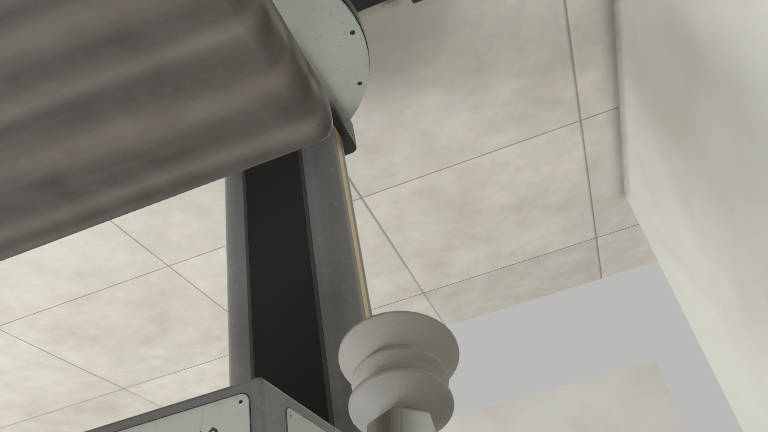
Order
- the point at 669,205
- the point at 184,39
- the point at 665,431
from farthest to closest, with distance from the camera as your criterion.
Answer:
the point at 665,431
the point at 669,205
the point at 184,39

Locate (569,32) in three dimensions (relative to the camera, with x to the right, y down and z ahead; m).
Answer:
(0.403, -0.399, 1.393)

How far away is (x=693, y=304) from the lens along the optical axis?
1554 mm

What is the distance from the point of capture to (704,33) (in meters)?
0.94

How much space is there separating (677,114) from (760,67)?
38.8 centimetres

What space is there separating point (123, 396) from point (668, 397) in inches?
94.43

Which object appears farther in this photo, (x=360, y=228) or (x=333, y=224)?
(x=360, y=228)

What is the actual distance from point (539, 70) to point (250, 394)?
45.91 inches

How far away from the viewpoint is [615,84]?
154.5 centimetres

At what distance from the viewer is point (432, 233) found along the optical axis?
1924mm

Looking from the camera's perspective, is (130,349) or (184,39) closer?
(184,39)

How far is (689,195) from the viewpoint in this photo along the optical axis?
50.53 inches

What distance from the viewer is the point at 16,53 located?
0.35m

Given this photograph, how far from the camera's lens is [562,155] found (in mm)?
1729

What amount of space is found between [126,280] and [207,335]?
427 mm

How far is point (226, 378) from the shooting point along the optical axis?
2488 millimetres

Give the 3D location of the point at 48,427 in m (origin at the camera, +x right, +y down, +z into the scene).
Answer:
(-1.350, 0.851, 2.578)

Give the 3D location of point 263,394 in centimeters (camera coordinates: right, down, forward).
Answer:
(-9.5, 14.1, 50.7)

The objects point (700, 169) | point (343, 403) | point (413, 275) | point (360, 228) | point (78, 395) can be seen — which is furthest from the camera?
point (78, 395)

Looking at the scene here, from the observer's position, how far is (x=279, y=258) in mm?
950

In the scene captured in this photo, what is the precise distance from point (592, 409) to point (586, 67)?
211.1 centimetres

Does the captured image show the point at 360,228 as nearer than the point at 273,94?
No

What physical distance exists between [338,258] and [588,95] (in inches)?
36.26
